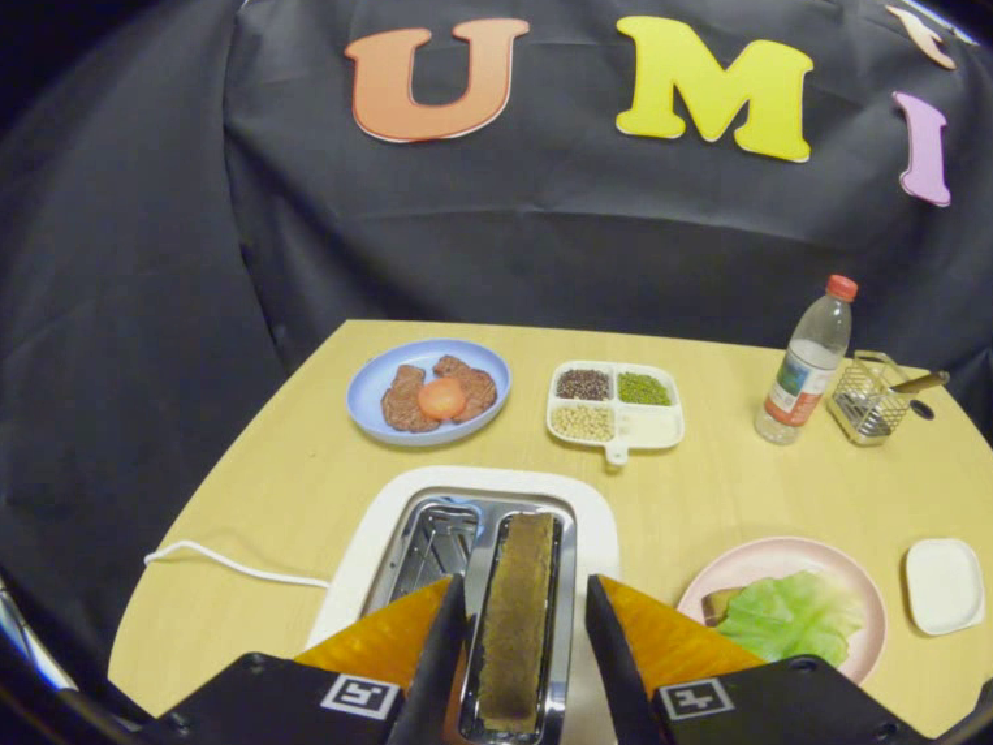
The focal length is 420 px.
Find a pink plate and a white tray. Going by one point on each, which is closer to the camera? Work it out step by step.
Pink plate: at (773, 556), depth ≈ 30.4 cm
White tray: at (646, 423), depth ≈ 45.9 cm
Comparison: 30.4 < 45.9
Answer: pink plate
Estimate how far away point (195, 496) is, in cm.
31.5
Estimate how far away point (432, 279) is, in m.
0.706
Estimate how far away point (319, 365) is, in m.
0.543
